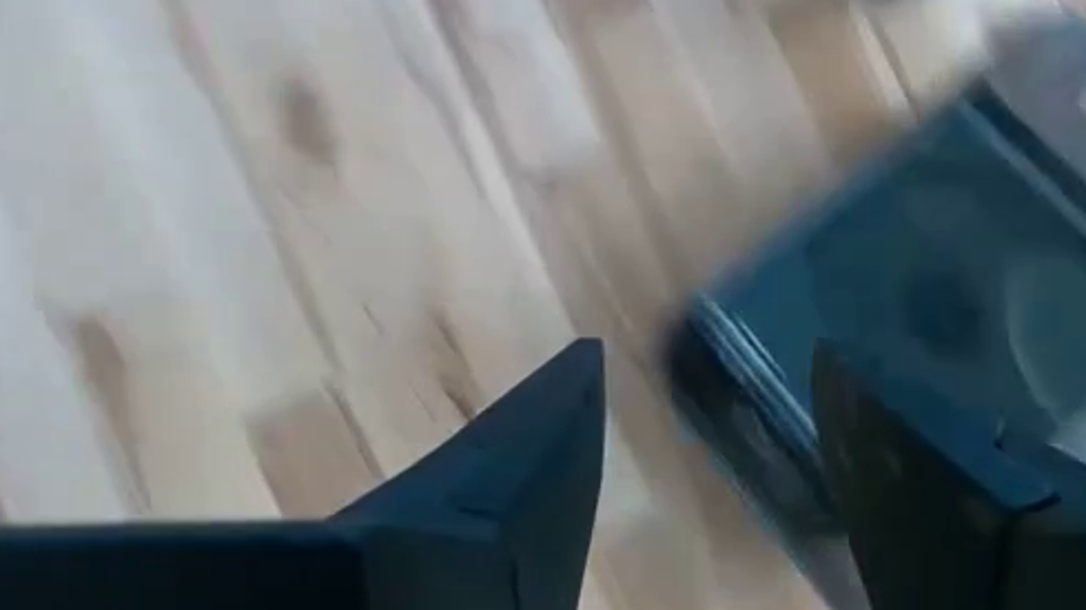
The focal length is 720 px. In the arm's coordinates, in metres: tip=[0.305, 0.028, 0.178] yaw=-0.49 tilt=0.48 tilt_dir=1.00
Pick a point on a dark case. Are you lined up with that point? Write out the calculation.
Dark case: at (936, 305)
Going straight down, the gripper lands at: (646, 340)
Error right in the image ≈ 0.099 m
Error up in the image ≈ 0.014 m
Image right, in the arm's axes = (cos(yaw), sin(yaw)) = (cos(-0.49), sin(-0.49)) = (0.882, -0.471)
Image up, in the arm's axes = (-sin(yaw), cos(yaw)) = (0.471, 0.882)
Move = error right × image right + error up × image up = 0.099 × (0.882, -0.471) + 0.014 × (0.471, 0.882) = (0.094, -0.034) m
New position = tip + move = (0.305, 0.028) + (0.094, -0.034) = (0.399, -0.006) m
Length of the move = √(0.094² + (-0.034)²) = 0.100 m
Lined up (within 0.02 m)? 0.100 ≥ 0.02, so no
